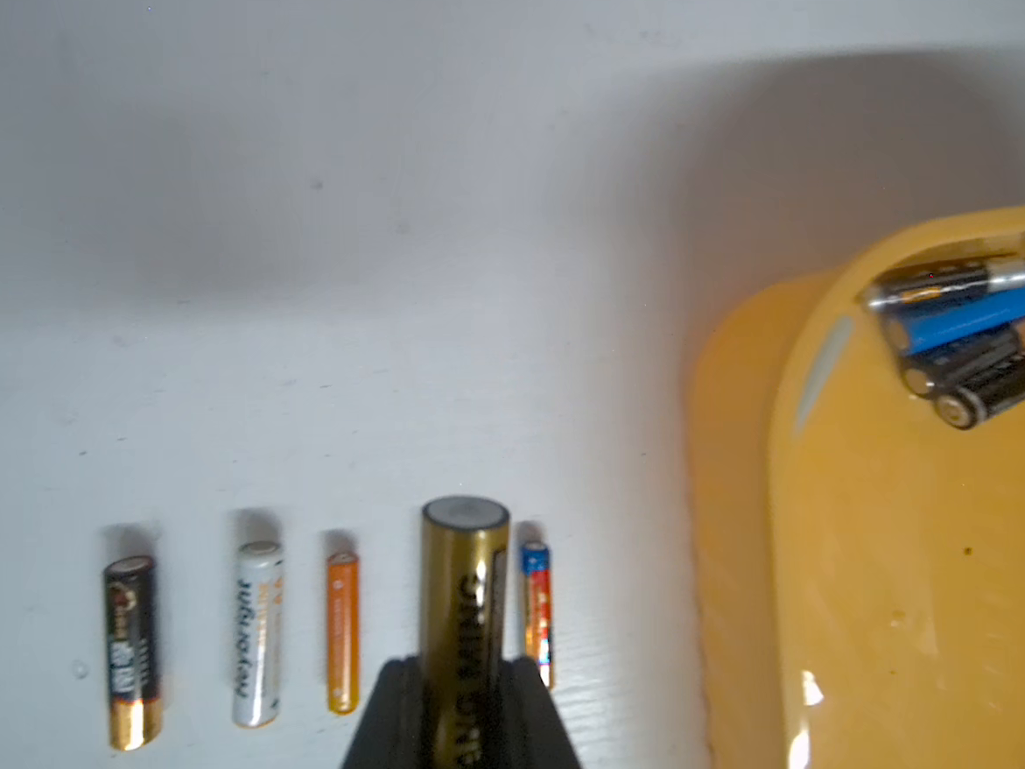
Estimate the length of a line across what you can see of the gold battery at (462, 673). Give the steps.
Actual span ≈ 1.0 cm
Edge pixels: (422, 672), (497, 674)
Span in pixels = √((497 - 422)² + (674 - 672)²) = 75 px
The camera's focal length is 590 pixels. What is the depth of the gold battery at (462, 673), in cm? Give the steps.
Depth = focal length × actual span / span in pixels = 590 × 1.0 / 75 = 7.9 cm
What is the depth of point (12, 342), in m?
0.175
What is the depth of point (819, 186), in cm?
19.9
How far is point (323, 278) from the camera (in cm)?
18.4
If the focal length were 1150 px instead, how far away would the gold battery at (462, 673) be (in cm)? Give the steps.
Depth = focal length × actual span / span in pixels = 1150 × 1.0 / 75 = 15.3 cm
